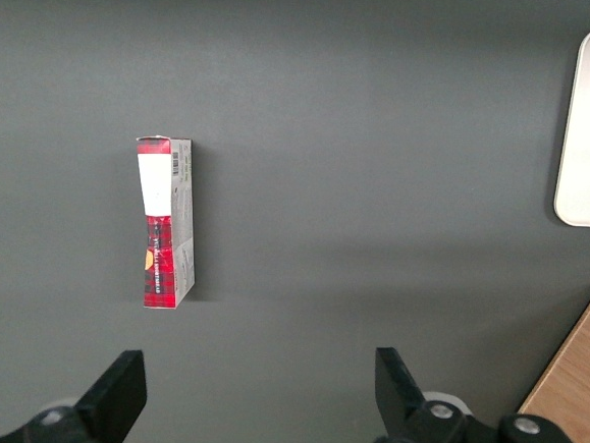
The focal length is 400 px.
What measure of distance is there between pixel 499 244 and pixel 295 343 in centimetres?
32.5

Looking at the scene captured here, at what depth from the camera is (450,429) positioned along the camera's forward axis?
0.295 ft

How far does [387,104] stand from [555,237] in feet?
0.998

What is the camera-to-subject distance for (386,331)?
58.5 centimetres

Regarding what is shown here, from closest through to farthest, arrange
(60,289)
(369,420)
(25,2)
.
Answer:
1. (25,2)
2. (60,289)
3. (369,420)

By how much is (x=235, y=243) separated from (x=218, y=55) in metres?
0.248

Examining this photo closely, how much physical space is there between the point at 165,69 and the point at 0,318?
43.3cm

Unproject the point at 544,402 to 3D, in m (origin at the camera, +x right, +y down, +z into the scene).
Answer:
(0.357, 0.260, 0.567)

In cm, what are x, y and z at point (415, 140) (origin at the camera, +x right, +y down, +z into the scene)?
(15.9, -10.8, 52.7)

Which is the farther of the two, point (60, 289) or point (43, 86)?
point (60, 289)

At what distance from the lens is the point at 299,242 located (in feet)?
1.820

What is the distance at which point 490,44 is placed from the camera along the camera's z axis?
0.506m

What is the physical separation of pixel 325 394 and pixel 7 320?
1.593 feet

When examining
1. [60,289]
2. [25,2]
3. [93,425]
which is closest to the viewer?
[93,425]

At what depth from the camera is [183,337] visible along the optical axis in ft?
1.895

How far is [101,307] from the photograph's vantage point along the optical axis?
0.564m

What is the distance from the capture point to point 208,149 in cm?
52.4

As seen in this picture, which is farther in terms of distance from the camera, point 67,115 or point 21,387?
point 21,387

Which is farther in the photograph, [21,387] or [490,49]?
[21,387]

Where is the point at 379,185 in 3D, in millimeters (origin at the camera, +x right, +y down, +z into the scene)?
(114, -48, 540)

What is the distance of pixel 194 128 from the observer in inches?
20.43

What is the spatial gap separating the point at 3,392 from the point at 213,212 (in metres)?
0.433

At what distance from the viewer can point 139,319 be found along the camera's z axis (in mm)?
569
